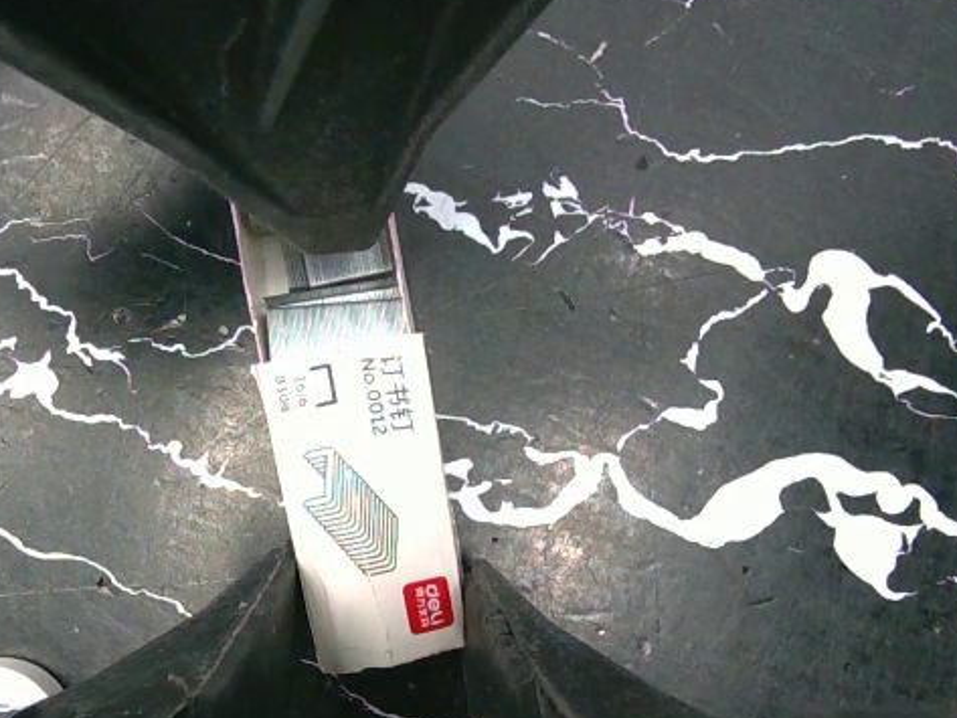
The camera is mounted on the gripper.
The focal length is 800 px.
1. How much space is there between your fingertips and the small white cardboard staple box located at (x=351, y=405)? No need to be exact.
4 centimetres.
